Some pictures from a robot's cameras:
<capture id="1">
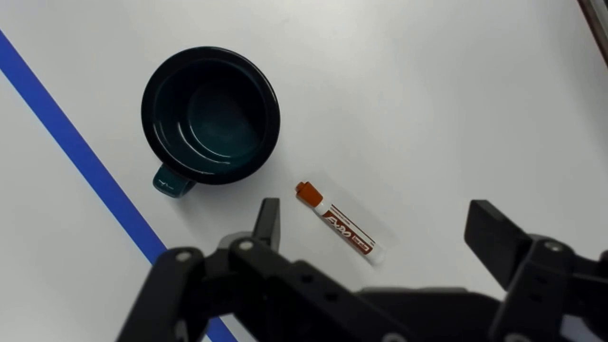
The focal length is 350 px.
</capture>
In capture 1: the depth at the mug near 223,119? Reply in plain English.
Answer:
From the lens, the mug near 223,119 is about 0.340 m away.
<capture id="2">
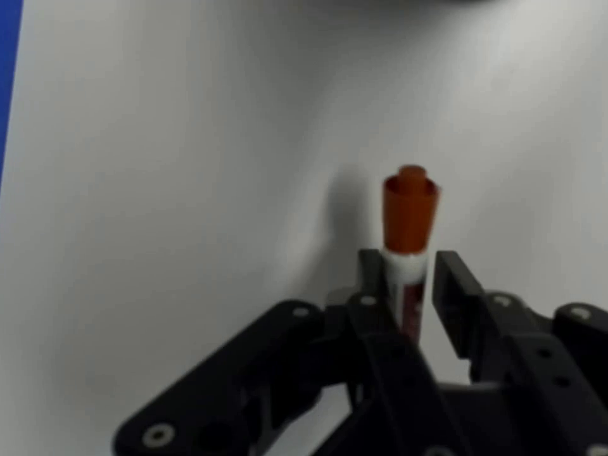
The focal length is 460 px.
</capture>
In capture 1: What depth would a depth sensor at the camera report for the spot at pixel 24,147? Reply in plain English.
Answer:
From where the picture was taken, the spot at pixel 24,147 is about 0.349 m away.
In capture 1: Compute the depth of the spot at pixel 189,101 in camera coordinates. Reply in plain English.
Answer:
The photo places the spot at pixel 189,101 at a depth of 0.326 m.
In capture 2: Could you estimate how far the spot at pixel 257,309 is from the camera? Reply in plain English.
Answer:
The camera sees the spot at pixel 257,309 at a depth of 0.198 m.
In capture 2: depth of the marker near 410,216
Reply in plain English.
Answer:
From the lens, the marker near 410,216 is about 0.144 m away.
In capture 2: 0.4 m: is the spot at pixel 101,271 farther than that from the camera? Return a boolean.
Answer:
false
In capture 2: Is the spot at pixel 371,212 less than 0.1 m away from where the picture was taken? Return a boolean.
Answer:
false
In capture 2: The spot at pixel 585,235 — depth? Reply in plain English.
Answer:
The camera sees the spot at pixel 585,235 at a depth of 0.194 m.
